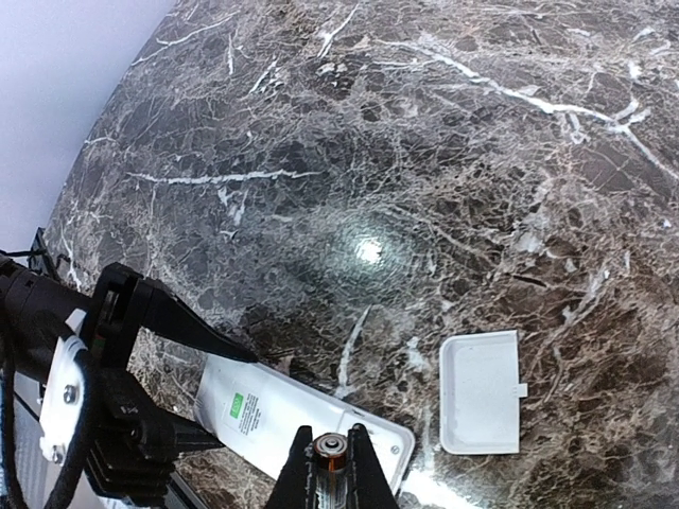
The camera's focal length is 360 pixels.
range to the spot at pixel (430, 33) (cm)	22.6
camera depth of the spot at pixel (590, 98) (cm)	15.9
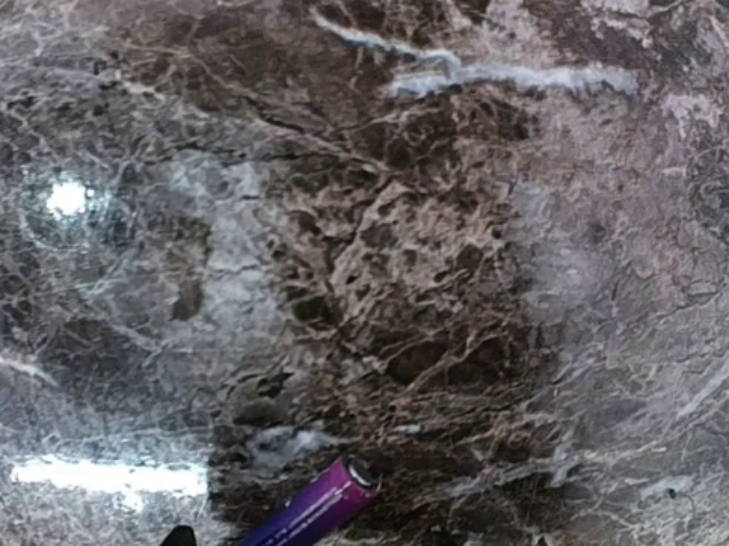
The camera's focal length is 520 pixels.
range to the spot at pixel (228, 150) (cm)	8.6
camera depth of the spot at pixel (393, 97) (cm)	8.5
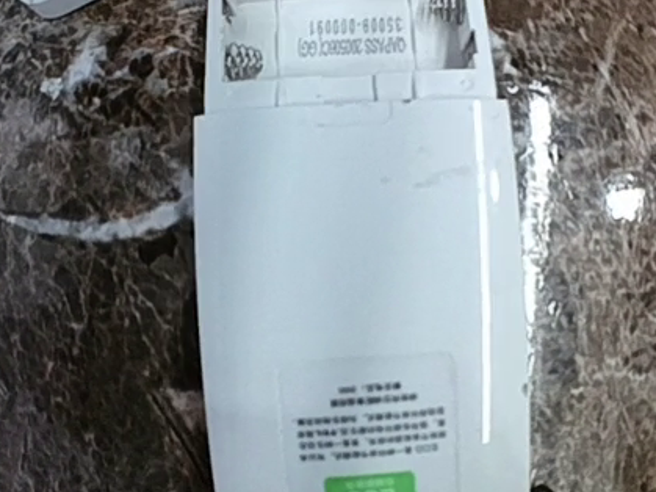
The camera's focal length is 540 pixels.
range to the spot at pixel (580, 119) (cm)	10.4
camera depth of the spot at pixel (594, 318) (cm)	10.0
